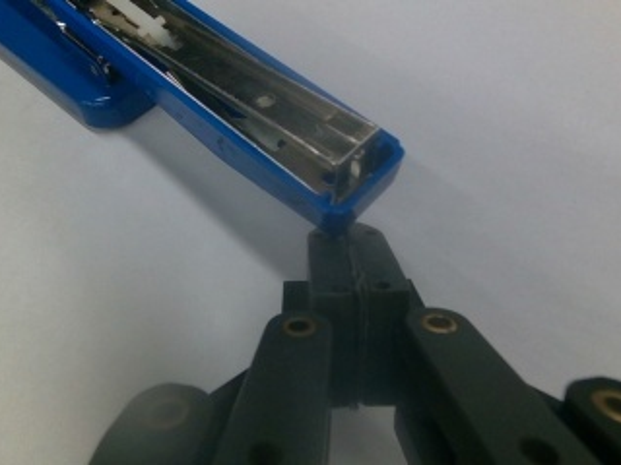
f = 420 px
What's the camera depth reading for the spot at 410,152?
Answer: Roughly 135 millimeters from the viewpoint.
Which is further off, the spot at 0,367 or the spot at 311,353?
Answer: The spot at 0,367 is the more distant one.
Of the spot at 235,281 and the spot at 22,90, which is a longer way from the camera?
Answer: The spot at 22,90 is the more distant one.
